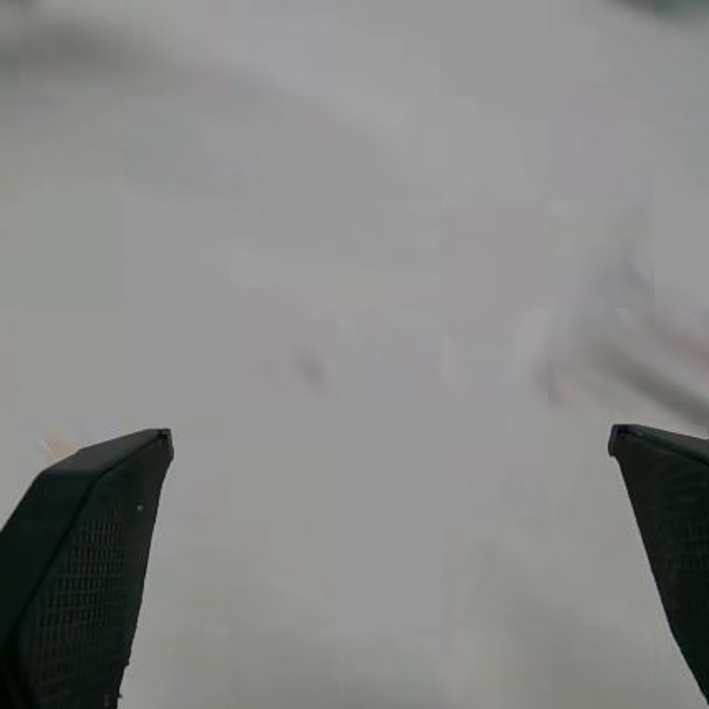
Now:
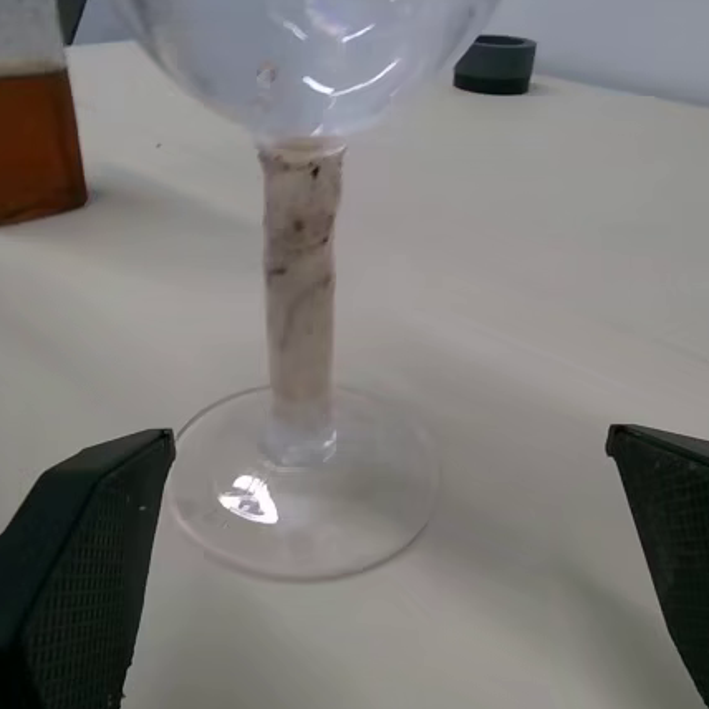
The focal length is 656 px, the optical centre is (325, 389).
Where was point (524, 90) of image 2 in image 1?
out of view
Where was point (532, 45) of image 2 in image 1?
out of view
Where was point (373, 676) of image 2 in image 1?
[112, 264]
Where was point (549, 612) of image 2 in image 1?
[216, 236]
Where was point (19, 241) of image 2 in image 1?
out of view
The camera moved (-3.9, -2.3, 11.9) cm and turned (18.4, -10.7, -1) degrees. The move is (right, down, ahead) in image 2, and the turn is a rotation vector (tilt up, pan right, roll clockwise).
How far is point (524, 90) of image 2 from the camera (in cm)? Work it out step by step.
Match in image 1: out of view, so can't triangulate
Depth by eye ≈ 55.2 cm
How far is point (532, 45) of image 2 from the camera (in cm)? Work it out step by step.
Match in image 1: out of view, so can't triangulate
Depth by eye ≈ 53.5 cm
